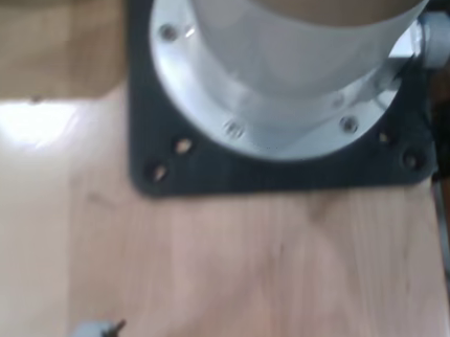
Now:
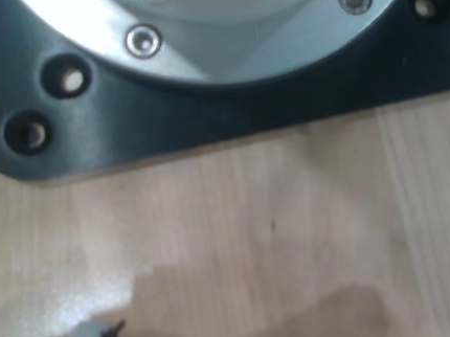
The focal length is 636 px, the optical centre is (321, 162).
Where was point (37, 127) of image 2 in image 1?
[161, 167]
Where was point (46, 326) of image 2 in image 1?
[141, 285]
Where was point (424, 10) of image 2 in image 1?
[383, 139]
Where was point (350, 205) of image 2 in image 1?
[328, 243]
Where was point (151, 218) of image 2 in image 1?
[212, 232]
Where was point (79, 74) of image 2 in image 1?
[189, 143]
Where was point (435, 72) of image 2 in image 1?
[386, 175]
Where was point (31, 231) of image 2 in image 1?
[143, 229]
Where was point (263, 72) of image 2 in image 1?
[295, 157]
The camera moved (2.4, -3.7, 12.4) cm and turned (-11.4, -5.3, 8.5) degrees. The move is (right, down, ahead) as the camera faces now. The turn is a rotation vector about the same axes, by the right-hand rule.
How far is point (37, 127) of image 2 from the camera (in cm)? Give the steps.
In image 1: (161, 167)
Lens distortion: small
With the camera's turn undone = (161, 167) rotated by (11.4, 5.3, -8.5) degrees = (213, 60)
Parallax in x = 213 - 37 = 176 px
Pixels from centre = 213 - 321 = -108 px
Depth = (focal length * move right - pixels from centre * move ahead) / parallax = (636 * 2.4 - (-108) * 12.4) / 176 = (1526.4 - (-1339.2)) / 176 = 2865.6 / 176 = 16.3 cm
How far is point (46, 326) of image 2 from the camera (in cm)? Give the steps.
In image 1: (141, 285)
Lens distortion: small
With the camera's turn undone = (141, 285) rotated by (11.4, 5.3, -8.5) degrees = (216, 176)
Parallax in x = 216 - 46 = 170 px
Pixels from centre = 216 - 321 = -105 px
Depth = (focal length * move right - pixels from centre * move ahead) / parallax = (636 * 2.4 - (-105) * 12.4) / 170 = (1526.4 - (-1302)) / 170 = 2828.4 / 170 = 16.6 cm
